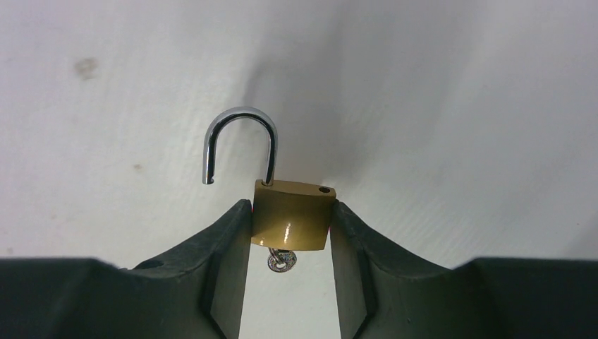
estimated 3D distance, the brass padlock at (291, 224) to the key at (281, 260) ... 1.0 inches
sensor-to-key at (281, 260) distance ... 6.0 inches
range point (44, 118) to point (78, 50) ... 1.6 inches
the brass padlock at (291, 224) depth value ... 5.5 inches
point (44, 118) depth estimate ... 6.0 inches
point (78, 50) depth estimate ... 5.5 inches
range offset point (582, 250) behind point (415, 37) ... 1.9 inches
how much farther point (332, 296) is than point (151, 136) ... 1.7 inches
